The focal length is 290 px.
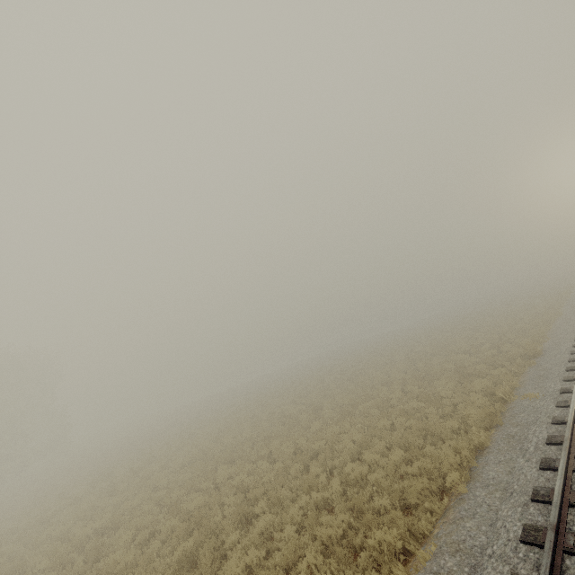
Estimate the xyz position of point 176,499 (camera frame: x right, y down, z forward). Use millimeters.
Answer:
(-4788, 9130, 12406)

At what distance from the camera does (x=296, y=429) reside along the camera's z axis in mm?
16406

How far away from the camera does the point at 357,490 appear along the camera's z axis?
8555 millimetres

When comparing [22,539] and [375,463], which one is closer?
[375,463]

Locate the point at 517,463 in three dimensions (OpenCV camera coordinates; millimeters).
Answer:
(5467, 4167, 6820)

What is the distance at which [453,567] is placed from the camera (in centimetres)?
488

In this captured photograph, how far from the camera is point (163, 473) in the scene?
16219 mm

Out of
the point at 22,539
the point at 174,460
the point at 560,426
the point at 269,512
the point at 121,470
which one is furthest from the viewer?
the point at 121,470

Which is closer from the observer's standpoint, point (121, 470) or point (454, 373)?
point (454, 373)

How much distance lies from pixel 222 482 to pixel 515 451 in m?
11.1

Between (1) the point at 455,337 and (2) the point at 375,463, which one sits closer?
(2) the point at 375,463

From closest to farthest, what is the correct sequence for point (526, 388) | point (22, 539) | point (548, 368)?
point (526, 388) → point (548, 368) → point (22, 539)

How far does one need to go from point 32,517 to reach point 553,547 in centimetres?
2592

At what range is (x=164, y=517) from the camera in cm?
1077

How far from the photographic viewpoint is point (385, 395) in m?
16.3

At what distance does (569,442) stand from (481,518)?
2.73 m

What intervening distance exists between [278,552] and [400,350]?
25968 mm

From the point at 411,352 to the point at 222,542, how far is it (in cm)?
2271

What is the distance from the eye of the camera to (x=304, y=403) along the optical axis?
22.6 metres

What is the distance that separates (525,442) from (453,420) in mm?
3684
